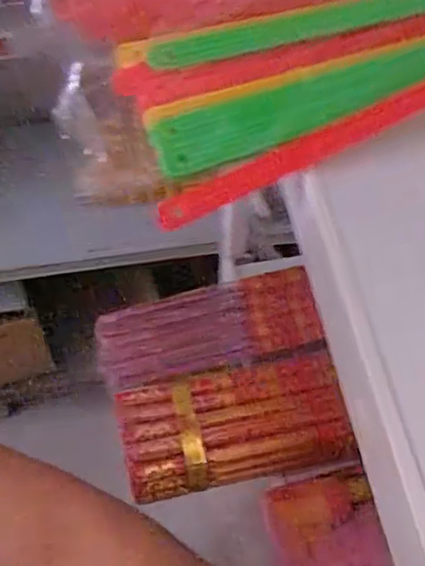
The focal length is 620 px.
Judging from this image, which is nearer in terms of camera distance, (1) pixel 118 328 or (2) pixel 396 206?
(2) pixel 396 206

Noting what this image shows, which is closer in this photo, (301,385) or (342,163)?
(342,163)

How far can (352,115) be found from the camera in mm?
380

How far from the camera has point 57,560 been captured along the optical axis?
37.1 centimetres

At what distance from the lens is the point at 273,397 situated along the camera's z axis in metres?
0.623

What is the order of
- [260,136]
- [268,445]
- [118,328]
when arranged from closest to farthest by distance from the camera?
[260,136] < [268,445] < [118,328]

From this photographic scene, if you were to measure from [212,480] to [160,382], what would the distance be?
0.113m

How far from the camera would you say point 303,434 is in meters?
0.596

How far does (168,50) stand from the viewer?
399 mm

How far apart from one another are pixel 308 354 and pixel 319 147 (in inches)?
12.39

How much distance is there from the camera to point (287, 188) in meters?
0.382

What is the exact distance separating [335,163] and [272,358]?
1.023 feet

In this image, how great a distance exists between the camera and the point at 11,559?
1.180 ft

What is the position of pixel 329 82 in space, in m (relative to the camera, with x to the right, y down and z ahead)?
(0.069, -0.118, 0.379)

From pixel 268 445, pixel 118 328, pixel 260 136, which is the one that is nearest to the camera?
pixel 260 136

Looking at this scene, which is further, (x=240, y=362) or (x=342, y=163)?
(x=240, y=362)

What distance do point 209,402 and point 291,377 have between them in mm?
89

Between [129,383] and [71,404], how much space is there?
63 mm

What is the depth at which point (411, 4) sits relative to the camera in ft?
1.335

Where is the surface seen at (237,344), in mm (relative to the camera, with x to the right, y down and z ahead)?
(27, 67, 662)

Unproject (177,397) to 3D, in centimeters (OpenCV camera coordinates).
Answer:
(-3.5, 11.8, 62.4)

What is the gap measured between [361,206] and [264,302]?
0.295 meters

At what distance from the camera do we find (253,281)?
68.1 centimetres
